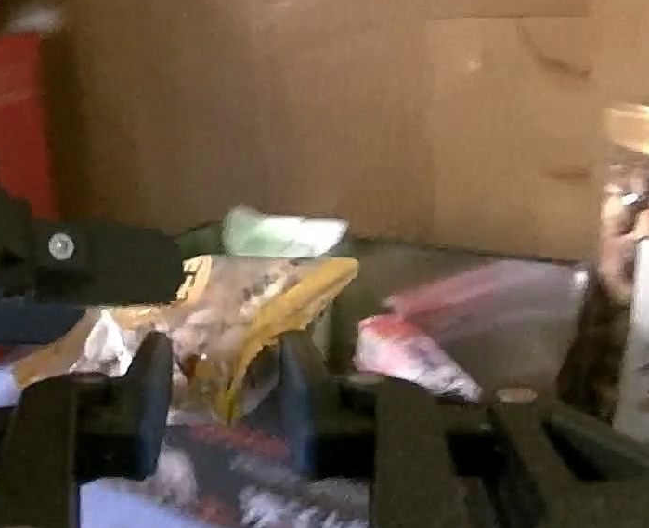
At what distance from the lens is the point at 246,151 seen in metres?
0.404

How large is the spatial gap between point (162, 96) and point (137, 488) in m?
0.242

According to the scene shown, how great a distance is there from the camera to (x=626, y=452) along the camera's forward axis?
0.256ft

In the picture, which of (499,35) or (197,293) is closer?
(197,293)

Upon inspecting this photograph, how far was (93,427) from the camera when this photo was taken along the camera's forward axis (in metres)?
0.088

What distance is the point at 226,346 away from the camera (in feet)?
0.468

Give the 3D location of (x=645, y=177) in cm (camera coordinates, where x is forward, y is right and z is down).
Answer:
(25.5, 12.9, -3.1)

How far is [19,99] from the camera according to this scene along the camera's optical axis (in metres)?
0.386

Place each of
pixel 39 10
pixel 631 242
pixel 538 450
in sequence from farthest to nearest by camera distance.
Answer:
1. pixel 39 10
2. pixel 631 242
3. pixel 538 450

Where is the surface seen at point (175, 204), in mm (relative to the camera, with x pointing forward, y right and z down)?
(435, -95, -38)

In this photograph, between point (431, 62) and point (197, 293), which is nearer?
point (197, 293)

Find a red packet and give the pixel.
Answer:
(418, 341)

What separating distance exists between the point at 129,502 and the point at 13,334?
0.115 m

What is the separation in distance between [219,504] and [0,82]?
0.276m

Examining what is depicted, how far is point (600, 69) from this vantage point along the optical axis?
1.045 ft

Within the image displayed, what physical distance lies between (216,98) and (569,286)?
9.05 inches

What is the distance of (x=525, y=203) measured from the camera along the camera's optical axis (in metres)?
0.360

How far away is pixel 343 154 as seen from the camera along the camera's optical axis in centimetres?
38.4
